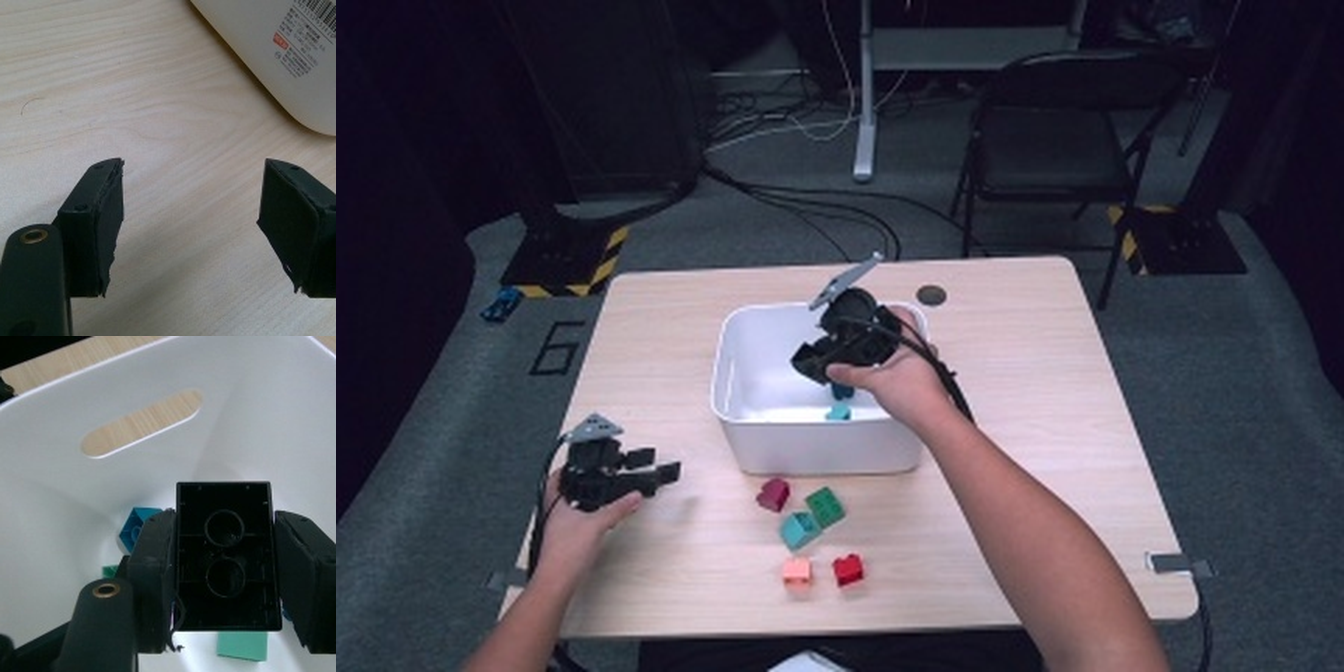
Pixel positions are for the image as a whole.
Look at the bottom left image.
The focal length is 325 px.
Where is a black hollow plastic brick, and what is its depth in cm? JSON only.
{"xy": [224, 556], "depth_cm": 9.9}
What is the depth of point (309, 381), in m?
0.178
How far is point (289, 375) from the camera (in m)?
0.187
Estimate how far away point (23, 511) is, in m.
0.173
